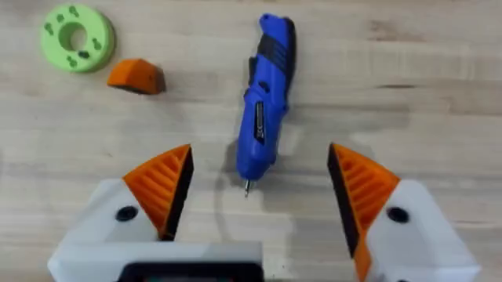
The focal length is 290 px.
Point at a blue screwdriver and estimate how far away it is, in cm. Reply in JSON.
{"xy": [272, 62], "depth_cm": 33.5}
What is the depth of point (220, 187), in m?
0.379
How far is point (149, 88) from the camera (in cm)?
34.9
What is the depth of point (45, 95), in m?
0.386
